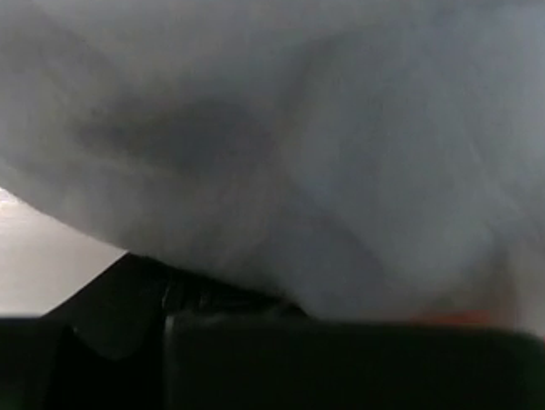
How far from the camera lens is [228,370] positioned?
0.108 feet

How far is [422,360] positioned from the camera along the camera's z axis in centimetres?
3.4

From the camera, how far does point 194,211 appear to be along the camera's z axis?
4.09 inches

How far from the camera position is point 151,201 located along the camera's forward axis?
0.104 meters

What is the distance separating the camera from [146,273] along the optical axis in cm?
9.8

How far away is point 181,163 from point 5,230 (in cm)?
11.3

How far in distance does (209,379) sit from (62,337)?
11 millimetres

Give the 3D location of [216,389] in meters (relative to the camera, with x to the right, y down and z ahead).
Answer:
(-0.003, 0.009, 0.033)

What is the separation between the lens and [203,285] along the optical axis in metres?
0.095

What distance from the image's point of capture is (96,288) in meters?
0.089

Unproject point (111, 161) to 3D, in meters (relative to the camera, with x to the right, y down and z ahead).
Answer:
(-0.025, -0.007, 0.101)

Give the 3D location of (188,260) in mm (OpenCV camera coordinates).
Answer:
(-13, 8, 99)

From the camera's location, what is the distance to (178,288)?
94mm

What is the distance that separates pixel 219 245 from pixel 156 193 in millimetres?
13

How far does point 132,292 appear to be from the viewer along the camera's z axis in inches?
3.57
